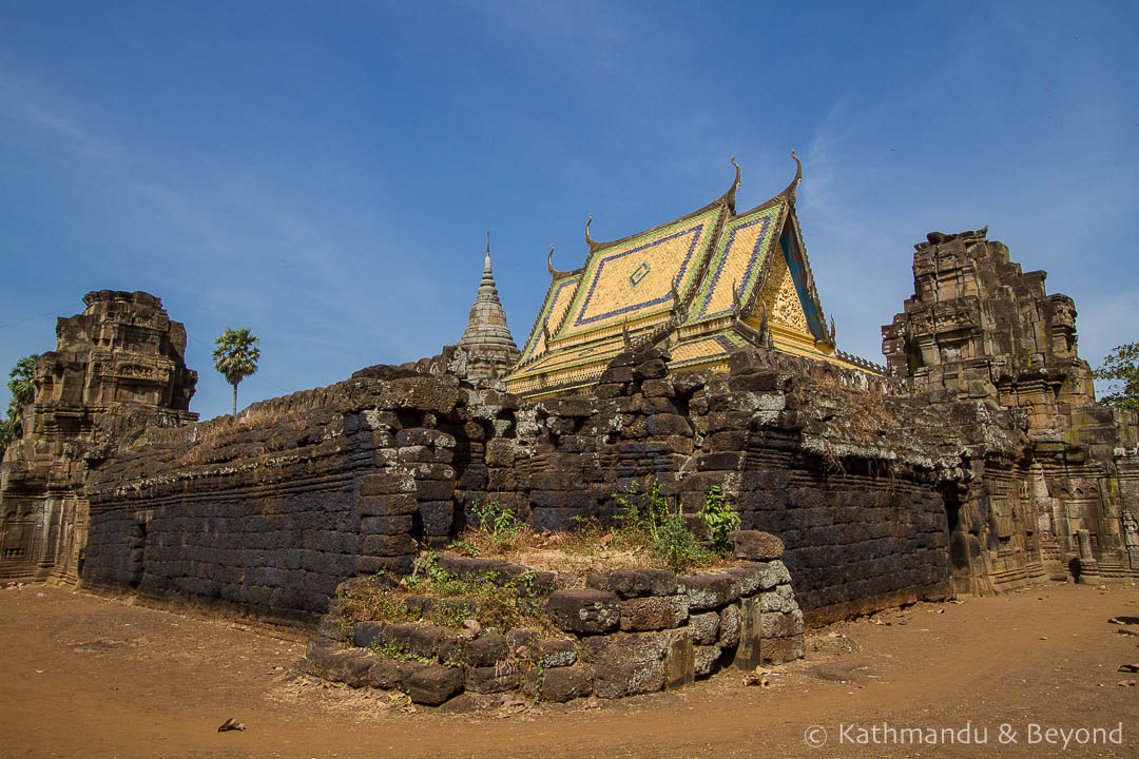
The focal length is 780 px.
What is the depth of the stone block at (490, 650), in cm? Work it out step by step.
Edge pixels: (466, 650), (508, 650)
True size ≈ 29.4 cm
Size in the image = 508 − 466 = 42 px
Depth = focal length × true size / size in the image = 780 × 29.4 / 42 = 546.0 cm
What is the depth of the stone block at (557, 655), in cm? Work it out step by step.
Edge pixels: (536, 652), (578, 652)
True size ≈ 28.5 cm
Size in the image = 578 − 536 = 42 px
Depth = focal length × true size / size in the image = 780 × 28.5 / 42 = 529.3 cm
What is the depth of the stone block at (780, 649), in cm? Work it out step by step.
Edge pixels: (760, 652), (805, 647)
True size ≈ 37.5 cm
Size in the image = √((805 − 760)² + (652 − 647)²) = 45 px
Depth = focal length × true size / size in the image = 780 × 37.5 / 45 = 650.0 cm
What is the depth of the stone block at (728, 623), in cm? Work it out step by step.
Edge pixels: (731, 603), (729, 648)
True size ≈ 34.9 cm
Size in the image = √((731 − 729)² + (648 − 603)²) = 45 px
Depth = focal length × true size / size in the image = 780 × 34.9 / 45 = 604.9 cm
